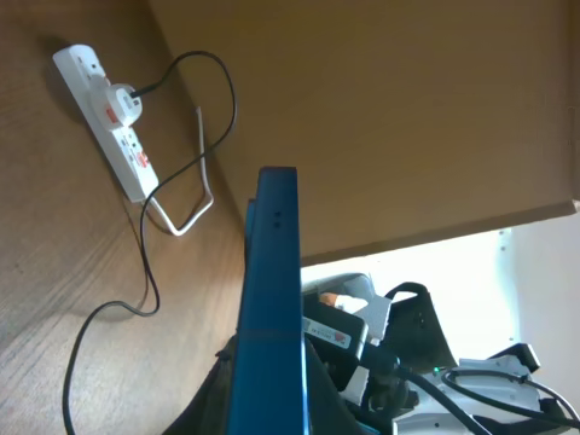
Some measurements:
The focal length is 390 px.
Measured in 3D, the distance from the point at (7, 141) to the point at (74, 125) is 0.108 m.
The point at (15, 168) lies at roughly 0.360 m from the camera.
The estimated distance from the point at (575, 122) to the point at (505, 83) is 0.171 m.
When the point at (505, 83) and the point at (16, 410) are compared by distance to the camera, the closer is the point at (16, 410).
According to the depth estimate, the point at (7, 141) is 0.359 m from the camera.
